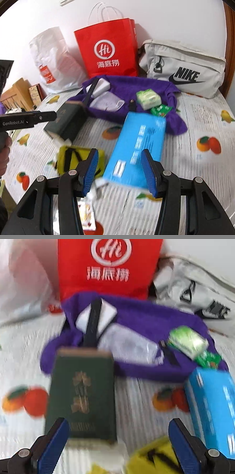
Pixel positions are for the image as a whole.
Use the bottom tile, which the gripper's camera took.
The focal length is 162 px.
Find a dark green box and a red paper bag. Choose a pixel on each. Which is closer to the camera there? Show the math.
Dark green box: pixel (82, 398), depth ≈ 17.4 cm
Red paper bag: pixel (111, 248), depth ≈ 25.8 cm
Compare the depths: 17.4 < 25.8
Closer to the camera: dark green box
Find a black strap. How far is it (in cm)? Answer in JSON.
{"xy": [95, 319], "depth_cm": 28.0}
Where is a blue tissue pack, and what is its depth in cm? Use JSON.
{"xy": [218, 408], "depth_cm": 20.4}
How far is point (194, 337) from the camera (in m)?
0.300
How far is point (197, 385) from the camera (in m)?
0.240
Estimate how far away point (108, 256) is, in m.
0.275
